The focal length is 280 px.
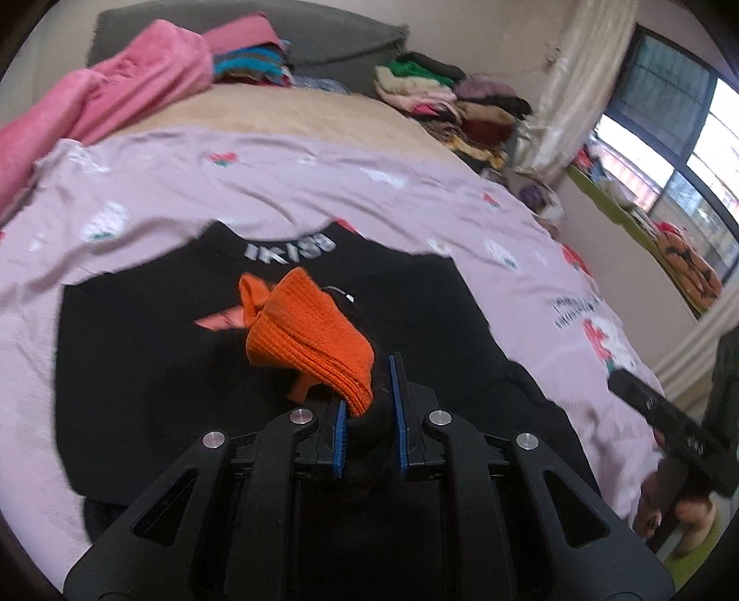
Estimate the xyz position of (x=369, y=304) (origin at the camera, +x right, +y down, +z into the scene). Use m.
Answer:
(0.001, 0.009, 0.258)

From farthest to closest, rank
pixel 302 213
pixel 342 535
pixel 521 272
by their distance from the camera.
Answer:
pixel 521 272 → pixel 302 213 → pixel 342 535

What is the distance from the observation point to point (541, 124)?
1.39 metres

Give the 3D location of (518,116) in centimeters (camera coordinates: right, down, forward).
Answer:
(108.4, -128.1, 154.8)

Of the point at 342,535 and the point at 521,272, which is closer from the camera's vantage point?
the point at 342,535

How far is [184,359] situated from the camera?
156 mm

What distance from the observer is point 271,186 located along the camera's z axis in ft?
1.20

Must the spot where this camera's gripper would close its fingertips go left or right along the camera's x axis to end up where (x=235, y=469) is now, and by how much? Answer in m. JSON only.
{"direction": "left", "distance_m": 0.035}

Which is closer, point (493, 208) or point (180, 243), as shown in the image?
point (180, 243)

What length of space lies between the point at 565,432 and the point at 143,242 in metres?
0.46

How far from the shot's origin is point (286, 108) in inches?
31.66

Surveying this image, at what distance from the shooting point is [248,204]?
12.65 inches

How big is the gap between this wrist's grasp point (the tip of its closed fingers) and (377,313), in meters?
0.13

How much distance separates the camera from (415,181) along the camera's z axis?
551mm

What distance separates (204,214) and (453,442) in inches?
12.63

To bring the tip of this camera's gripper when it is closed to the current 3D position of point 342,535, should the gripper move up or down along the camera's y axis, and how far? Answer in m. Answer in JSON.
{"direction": "down", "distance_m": 0.108}

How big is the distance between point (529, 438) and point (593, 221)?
1961mm

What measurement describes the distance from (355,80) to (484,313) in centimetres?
186.6

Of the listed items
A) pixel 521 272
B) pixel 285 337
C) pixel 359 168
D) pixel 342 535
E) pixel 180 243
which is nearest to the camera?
pixel 285 337

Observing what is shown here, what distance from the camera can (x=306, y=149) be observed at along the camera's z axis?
0.49m

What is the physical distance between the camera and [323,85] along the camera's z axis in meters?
1.35

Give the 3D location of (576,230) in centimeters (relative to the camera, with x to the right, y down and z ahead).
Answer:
(135.1, -41.2, 145.5)

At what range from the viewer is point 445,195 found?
553 millimetres

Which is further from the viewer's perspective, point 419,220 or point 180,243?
point 419,220

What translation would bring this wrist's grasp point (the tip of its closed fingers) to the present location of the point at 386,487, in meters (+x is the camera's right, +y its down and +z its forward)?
(0.012, 0.087, 0.018)

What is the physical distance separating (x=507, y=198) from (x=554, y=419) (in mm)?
653

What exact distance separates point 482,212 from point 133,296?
23.94 inches
